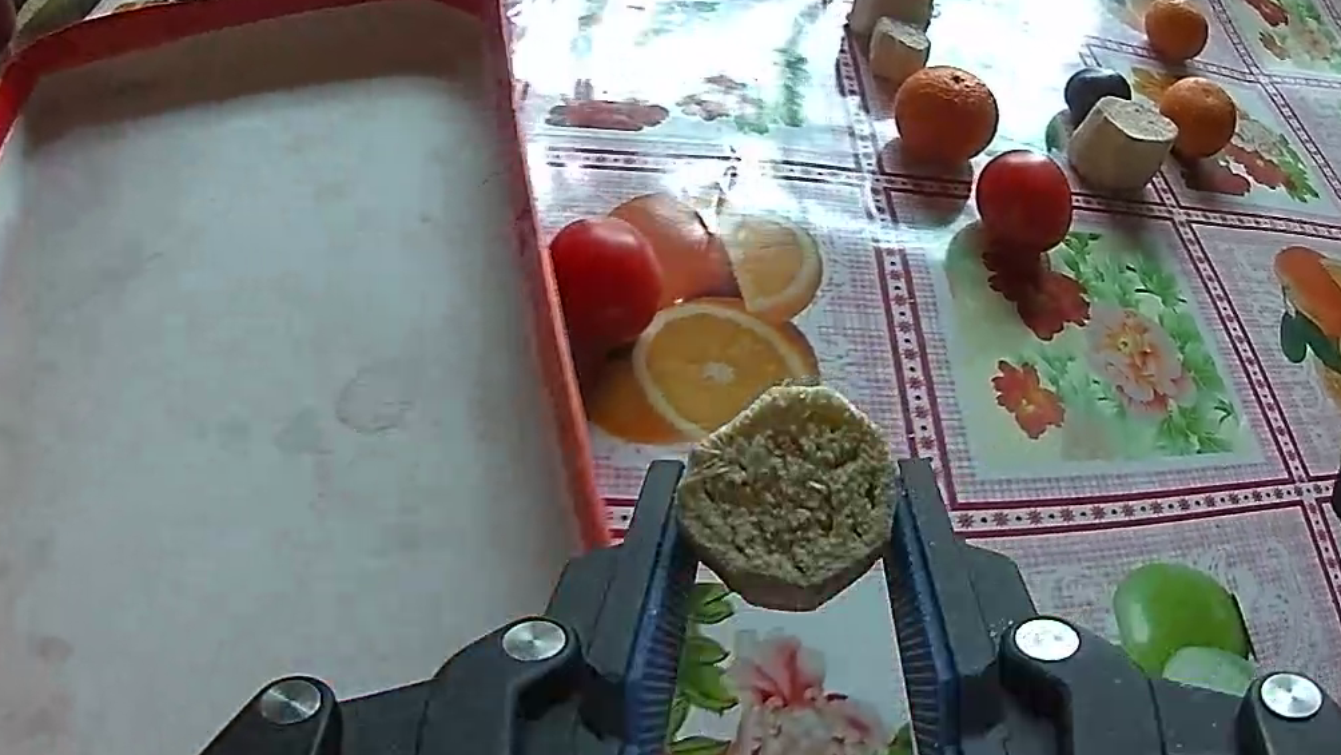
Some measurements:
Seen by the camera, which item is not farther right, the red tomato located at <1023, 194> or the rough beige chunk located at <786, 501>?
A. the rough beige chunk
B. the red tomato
A
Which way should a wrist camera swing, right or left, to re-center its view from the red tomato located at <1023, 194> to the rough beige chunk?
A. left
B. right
A
